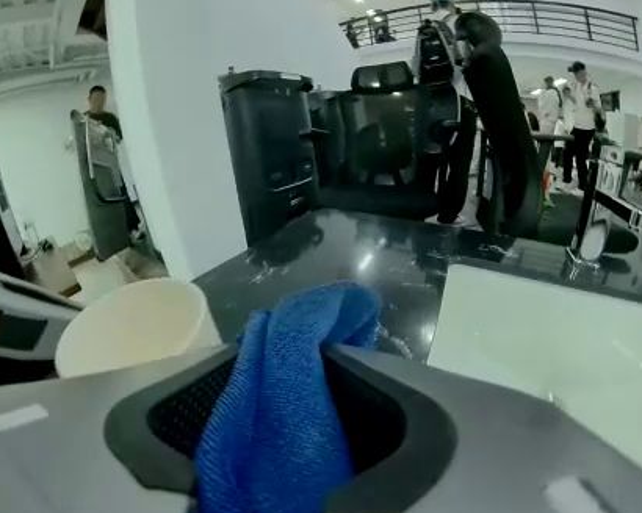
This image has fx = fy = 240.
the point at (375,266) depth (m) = 0.311
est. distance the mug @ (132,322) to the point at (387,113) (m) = 1.400
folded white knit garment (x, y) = not in view
